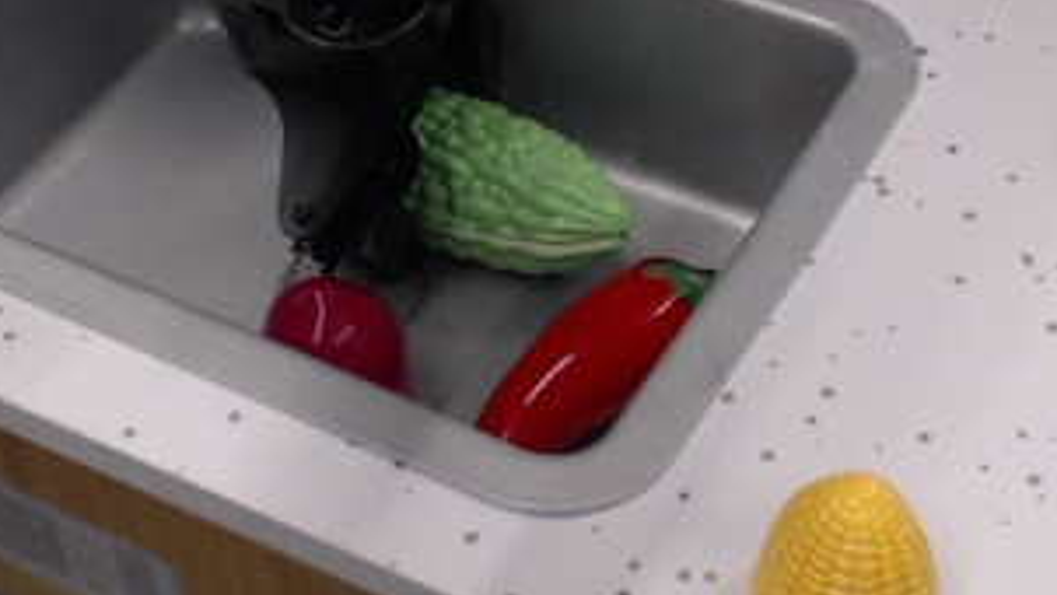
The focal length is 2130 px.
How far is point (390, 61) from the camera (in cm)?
51.1
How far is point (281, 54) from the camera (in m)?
0.53
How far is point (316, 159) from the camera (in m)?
0.53
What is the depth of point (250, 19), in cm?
51.5
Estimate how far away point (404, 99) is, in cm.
53.1
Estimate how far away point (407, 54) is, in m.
0.52
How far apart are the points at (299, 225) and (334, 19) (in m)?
0.06
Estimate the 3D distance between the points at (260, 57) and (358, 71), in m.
0.03
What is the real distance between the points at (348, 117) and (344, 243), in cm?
3.3
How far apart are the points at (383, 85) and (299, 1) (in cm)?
3.2
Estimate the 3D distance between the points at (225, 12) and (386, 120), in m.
0.05
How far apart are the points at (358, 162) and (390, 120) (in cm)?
1.3
